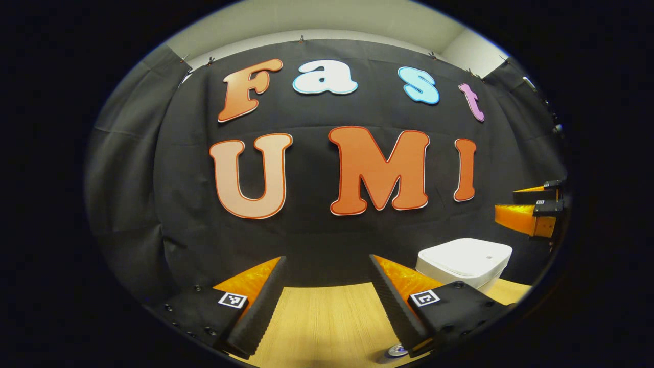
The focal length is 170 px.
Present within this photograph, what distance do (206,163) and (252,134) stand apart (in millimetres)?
231

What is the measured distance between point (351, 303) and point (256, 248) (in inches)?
15.73

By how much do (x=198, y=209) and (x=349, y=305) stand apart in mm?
670

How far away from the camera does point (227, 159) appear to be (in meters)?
0.497

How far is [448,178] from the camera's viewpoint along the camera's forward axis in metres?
0.493

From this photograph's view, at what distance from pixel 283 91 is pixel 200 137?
1.282 feet

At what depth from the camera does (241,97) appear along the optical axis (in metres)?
0.479

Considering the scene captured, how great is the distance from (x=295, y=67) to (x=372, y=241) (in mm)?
825

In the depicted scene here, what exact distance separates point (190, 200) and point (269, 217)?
1.092 ft

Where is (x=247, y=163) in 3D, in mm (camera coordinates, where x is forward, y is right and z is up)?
(504, -270, 94)

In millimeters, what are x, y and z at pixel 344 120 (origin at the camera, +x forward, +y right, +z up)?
(499, 57, 256)

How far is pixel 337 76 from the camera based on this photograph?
1.554 ft

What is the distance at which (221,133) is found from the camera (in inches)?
19.26

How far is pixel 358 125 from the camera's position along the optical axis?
1.639ft

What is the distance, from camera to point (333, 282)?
53.4cm

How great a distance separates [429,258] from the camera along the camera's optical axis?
0.281 metres

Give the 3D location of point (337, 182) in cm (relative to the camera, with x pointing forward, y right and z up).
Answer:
(52.0, 3.4, 2.0)

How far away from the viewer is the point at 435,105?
18.14 inches
